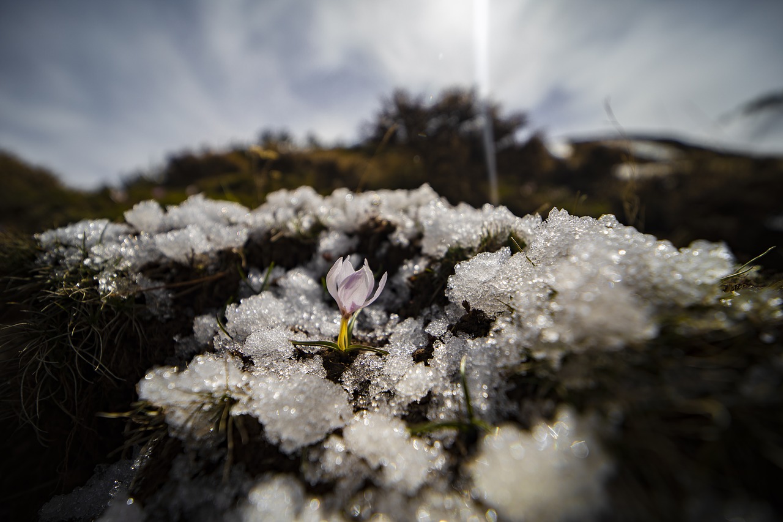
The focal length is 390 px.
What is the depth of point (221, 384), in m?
0.207
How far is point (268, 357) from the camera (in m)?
0.229
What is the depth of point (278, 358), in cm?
22.9
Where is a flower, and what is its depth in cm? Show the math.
Position in the image: (349, 303)
Edges: (340, 350), (365, 259)
Apparent size = √((365 - 340)² + (350 - 259)²) = 94 px
Physical size ≈ 5.5 cm
Depth = focal length · physical size / apparent size = 390 · 5.5 / 94 = 22.8 cm
